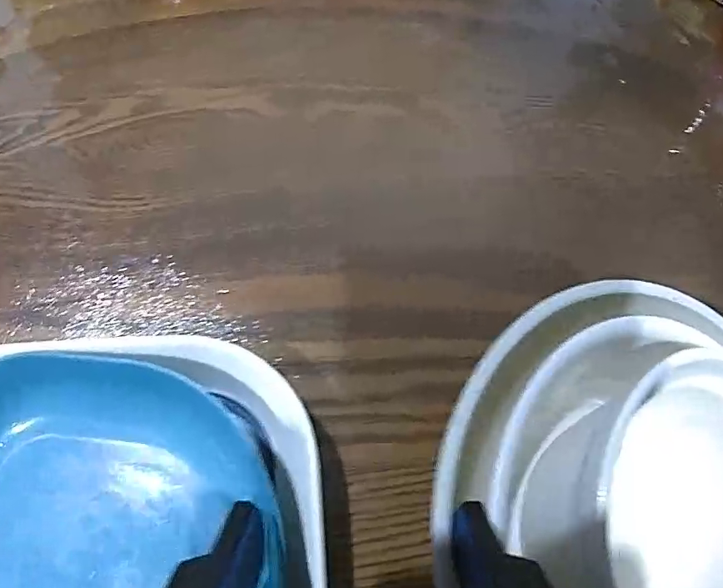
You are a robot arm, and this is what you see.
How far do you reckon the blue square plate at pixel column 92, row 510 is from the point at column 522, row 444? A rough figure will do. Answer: about 13 cm
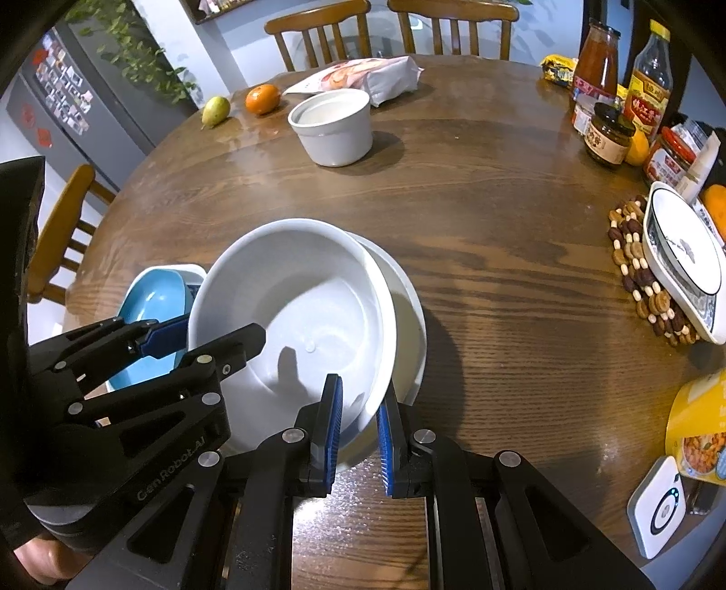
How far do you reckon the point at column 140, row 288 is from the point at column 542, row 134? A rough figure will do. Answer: about 51 cm
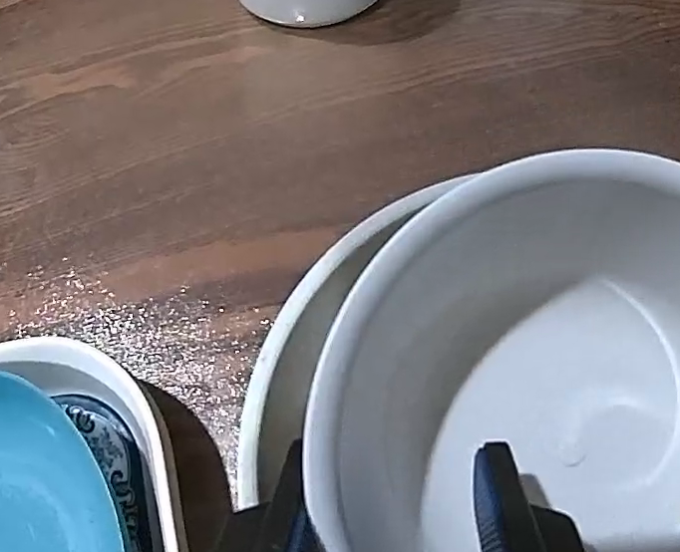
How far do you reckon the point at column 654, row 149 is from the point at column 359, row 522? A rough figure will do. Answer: about 20 cm
